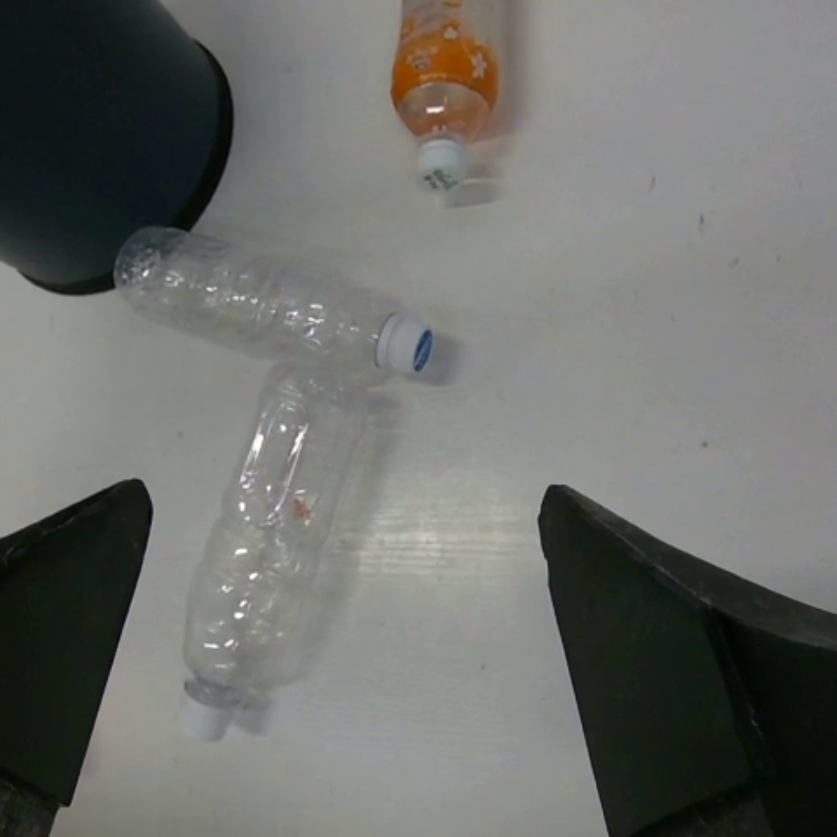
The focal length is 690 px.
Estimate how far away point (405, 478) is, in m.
0.40
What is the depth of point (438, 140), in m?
0.39
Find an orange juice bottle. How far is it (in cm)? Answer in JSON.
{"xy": [447, 61], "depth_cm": 37.9}
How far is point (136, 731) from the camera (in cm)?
42.3
